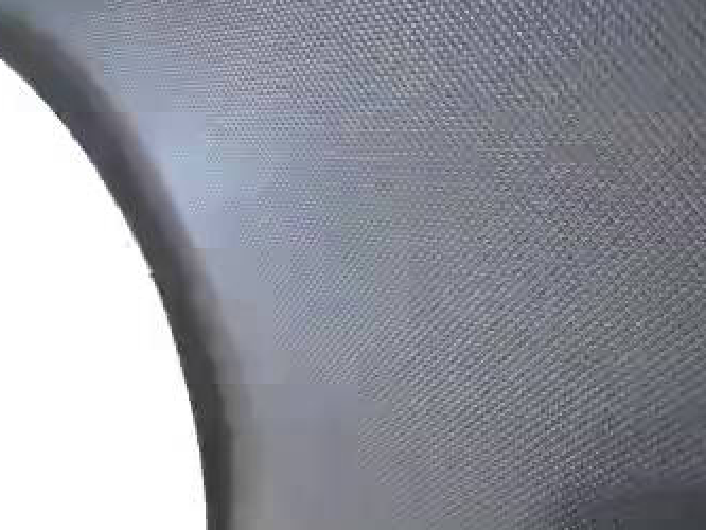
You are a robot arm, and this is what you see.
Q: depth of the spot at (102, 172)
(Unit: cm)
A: 18.4 centimetres or so.
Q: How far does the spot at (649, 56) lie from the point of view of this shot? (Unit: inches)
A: About 4.6 inches.
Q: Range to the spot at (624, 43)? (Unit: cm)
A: The spot at (624, 43) sits about 11.9 centimetres away.
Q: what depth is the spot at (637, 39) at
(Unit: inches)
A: The spot at (637, 39) sits about 4.6 inches away.
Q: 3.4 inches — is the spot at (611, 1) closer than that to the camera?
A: Nope.
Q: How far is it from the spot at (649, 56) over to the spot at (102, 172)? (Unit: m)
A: roughly 0.098 metres
